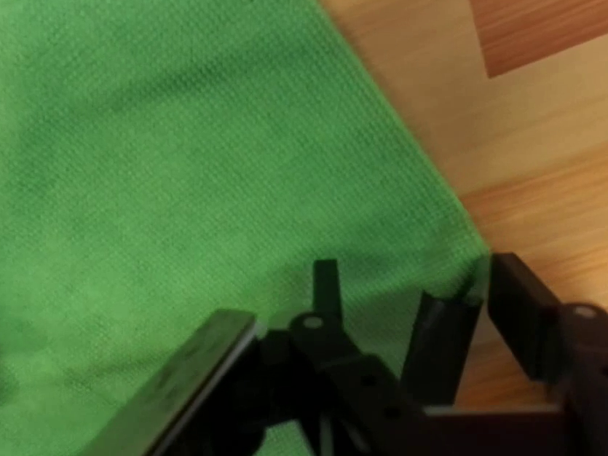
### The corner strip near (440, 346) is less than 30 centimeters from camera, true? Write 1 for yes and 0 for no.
1

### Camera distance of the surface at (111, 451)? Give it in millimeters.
Somewhere near 87 millimeters.

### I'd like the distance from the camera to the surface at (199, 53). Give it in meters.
I'd estimate 0.153 meters.

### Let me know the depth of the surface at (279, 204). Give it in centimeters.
It's 17.1 centimeters away.

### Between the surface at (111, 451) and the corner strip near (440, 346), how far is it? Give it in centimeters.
About 10.9 centimeters, straight-line.

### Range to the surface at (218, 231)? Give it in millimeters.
The surface at (218, 231) sits about 176 millimeters away.

